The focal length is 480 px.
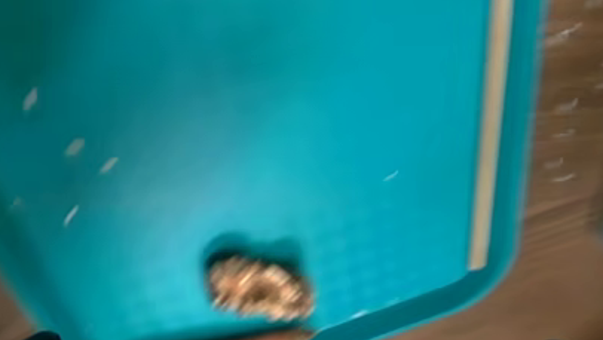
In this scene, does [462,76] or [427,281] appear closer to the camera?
[462,76]

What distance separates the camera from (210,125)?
0.248 m

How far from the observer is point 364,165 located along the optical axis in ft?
0.941

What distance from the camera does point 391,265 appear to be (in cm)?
33.3

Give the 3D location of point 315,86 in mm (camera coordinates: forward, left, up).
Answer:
(255, -7, 43)

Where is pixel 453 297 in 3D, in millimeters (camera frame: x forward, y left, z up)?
(357, -114, -95)

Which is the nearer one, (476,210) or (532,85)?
(532,85)

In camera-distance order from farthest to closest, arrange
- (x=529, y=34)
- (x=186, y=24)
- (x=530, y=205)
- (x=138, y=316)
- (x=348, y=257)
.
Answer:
(x=530, y=205) → (x=348, y=257) → (x=138, y=316) → (x=529, y=34) → (x=186, y=24)

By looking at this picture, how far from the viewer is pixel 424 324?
1.248ft

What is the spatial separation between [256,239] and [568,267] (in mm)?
275

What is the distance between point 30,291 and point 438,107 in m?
0.247

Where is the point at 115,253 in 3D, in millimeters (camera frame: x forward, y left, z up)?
(267, 104, -46)

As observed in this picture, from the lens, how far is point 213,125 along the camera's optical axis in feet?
0.815

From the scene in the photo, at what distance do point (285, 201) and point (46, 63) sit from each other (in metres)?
0.141

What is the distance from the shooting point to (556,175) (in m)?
0.341

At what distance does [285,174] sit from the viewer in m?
0.274

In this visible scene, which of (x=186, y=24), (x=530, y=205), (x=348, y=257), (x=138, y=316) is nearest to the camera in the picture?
(x=186, y=24)

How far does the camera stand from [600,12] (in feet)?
0.939

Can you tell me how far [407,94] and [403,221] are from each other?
0.291ft

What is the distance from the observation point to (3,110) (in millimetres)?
216

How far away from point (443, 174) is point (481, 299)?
0.139 meters
